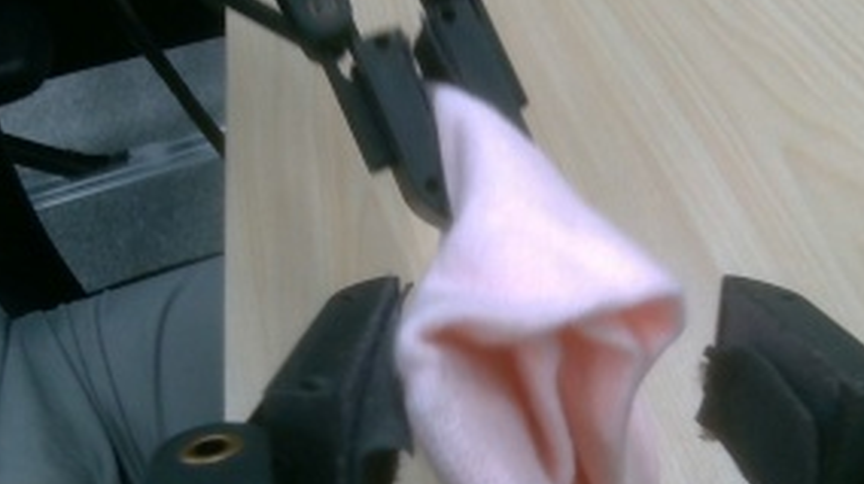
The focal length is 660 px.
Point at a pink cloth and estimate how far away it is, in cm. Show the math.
Position in the image: (540, 324)
Endpoints: (401, 350), (643, 375)
Size in the image = sqrt((643 - 401)**2 + (375 - 350)**2) = 243 px
True size ~ 3.3 cm
Depth = focal length * true size / size in the image = 660 * 3.3 / 243 = 9.0 cm
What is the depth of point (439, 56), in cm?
12.2
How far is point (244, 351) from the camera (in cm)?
25.4
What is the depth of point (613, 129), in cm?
29.9
